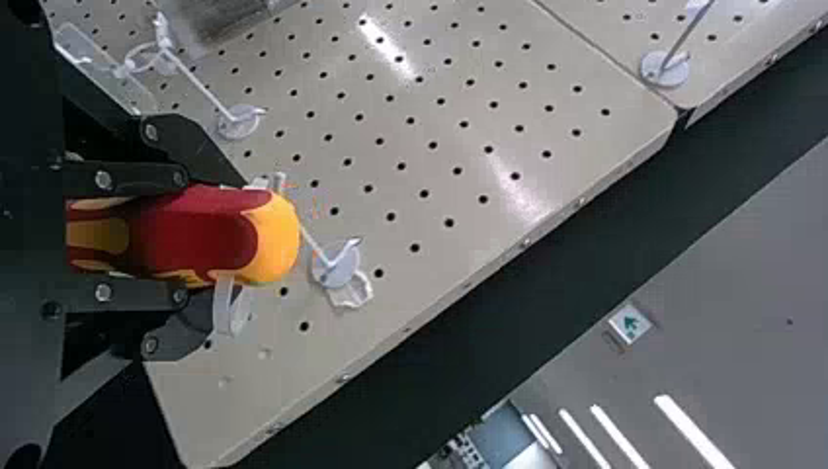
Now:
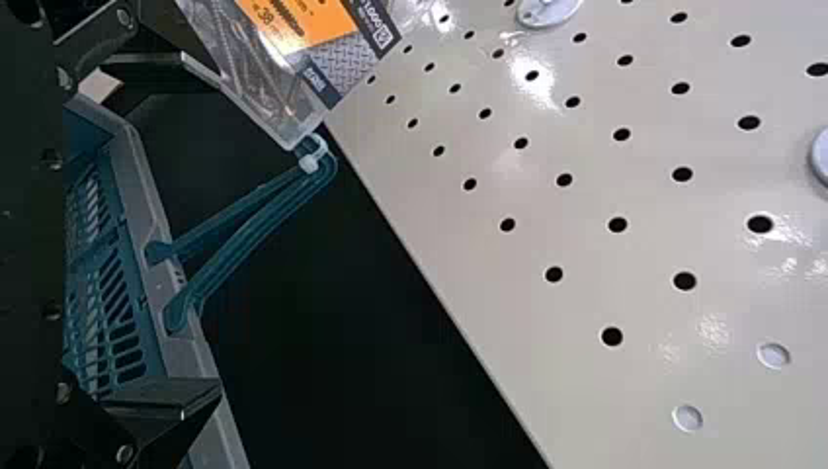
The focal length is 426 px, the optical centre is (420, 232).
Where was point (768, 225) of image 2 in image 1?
[288, 292]
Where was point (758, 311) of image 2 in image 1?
[269, 334]
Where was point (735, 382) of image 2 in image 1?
[249, 366]
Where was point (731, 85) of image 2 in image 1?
[302, 209]
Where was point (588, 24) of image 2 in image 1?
[256, 144]
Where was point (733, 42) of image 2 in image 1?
[313, 182]
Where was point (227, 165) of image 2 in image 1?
out of view
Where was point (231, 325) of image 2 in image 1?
out of view
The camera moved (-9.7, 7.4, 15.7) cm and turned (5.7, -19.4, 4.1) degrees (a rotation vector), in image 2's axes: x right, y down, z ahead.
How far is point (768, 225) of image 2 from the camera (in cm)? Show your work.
Same point in image 1: (288, 292)
Lens distortion: small
Without the rotation = (288, 292) rotated by (-5.7, 19.4, -4.1) degrees = (441, 337)
Parallax in x = 441 - 768 = -327 px
Pixels from centre = 441 - 420 = 21 px
Depth = (focal length · move right - pixels from centre · move ahead) / parallax = (426 · (-9.7) - 21 · 15.7) / (-327) = (-4132.2 - 329.7) / (-327) = -4461.9 / (-327) = 13.6 cm
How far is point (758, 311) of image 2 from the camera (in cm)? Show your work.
Same point in image 1: (269, 334)
Lens distortion: small
Without the rotation = (269, 334) rotated by (-5.7, 19.4, -4.1) degrees = (426, 379)
Parallax in x = 426 - 758 = -332 px
Pixels from centre = 426 - 420 = 6 px
Depth = (focal length · move right - pixels from centre · move ahead) / parallax = (426 · (-9.7) - 6 · 15.7) / (-332) = (-4132.2 - 94.2) / (-332) = -4226.4 / (-332) = 12.7 cm
